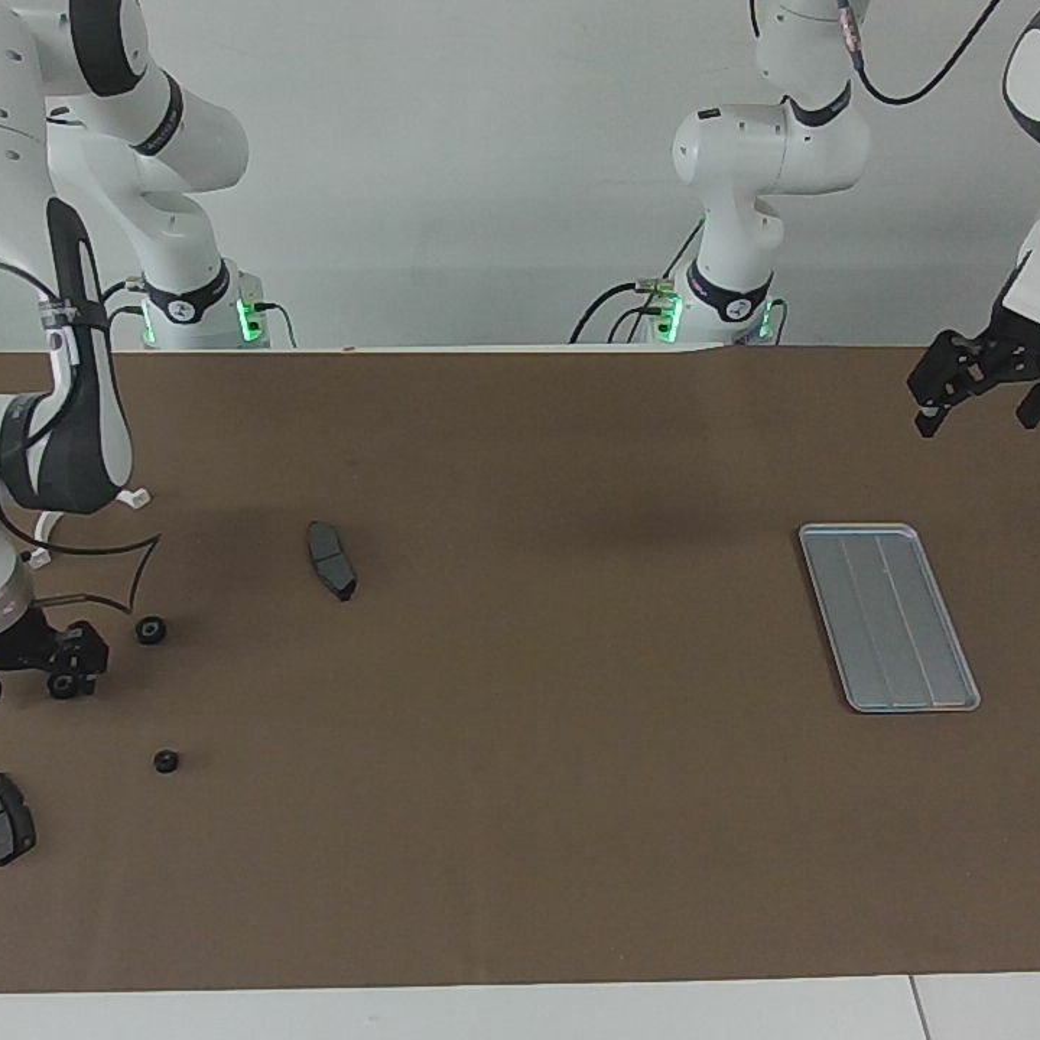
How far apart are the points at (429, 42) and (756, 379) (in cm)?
83.2
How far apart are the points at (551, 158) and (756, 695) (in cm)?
116.8
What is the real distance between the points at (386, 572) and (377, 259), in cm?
104.4
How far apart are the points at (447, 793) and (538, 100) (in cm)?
127.3
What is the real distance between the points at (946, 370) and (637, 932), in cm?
54.9
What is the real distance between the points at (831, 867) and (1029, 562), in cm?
47.7
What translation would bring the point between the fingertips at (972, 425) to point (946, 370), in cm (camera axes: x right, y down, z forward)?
-6.4, -3.4, -7.7
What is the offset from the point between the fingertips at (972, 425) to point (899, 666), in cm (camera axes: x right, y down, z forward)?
3.6, 24.0, 20.4
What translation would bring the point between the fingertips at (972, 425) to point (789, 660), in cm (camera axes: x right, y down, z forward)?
-8.0, 23.5, 21.3
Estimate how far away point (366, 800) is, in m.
0.874
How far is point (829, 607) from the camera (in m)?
1.004
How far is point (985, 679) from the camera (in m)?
0.965
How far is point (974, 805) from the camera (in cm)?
88.2
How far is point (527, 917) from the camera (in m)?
0.813
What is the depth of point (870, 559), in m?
1.046
